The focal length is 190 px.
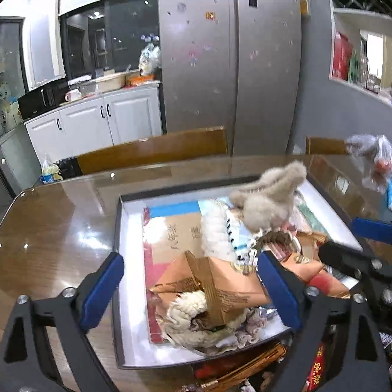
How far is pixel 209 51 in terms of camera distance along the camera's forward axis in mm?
804

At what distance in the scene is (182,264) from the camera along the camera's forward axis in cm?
15.0

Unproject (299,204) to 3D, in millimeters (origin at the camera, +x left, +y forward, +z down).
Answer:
(-170, 268, 12)

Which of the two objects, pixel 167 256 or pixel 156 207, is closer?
pixel 167 256

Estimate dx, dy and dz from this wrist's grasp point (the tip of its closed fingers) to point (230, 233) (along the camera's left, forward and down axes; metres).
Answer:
(-0.042, 0.075, 0.002)

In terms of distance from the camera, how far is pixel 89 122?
4.251ft

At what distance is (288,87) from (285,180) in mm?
1181

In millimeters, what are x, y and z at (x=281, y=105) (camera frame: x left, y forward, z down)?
(-588, 1063, -625)

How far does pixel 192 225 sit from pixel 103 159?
33.1 cm

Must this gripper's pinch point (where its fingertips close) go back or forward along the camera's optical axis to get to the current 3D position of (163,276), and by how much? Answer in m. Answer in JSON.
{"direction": "forward", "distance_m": 0.024}

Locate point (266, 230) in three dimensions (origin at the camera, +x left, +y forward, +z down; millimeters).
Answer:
(-87, 213, 41)

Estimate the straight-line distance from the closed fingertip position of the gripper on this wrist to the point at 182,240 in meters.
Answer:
0.096

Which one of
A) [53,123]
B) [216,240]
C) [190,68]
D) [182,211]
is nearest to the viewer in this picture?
[216,240]

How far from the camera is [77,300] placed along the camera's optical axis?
0.061 metres

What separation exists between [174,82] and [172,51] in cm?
19.2

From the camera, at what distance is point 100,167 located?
0.433m

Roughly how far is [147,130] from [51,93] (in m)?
0.984

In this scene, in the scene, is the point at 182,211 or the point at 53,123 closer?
the point at 182,211

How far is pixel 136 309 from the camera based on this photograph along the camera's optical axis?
0.158m

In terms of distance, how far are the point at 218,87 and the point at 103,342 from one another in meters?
1.175

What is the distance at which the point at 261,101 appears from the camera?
103.6 centimetres

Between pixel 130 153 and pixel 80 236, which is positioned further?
pixel 130 153

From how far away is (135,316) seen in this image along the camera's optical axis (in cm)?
15.2

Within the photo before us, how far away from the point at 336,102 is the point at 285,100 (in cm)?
37.0

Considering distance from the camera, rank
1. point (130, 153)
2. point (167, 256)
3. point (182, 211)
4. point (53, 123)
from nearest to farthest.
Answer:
point (167, 256) < point (182, 211) < point (130, 153) < point (53, 123)

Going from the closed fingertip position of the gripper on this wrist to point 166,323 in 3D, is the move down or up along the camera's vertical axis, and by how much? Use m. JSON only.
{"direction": "down", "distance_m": 0.051}

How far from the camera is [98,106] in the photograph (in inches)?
48.61
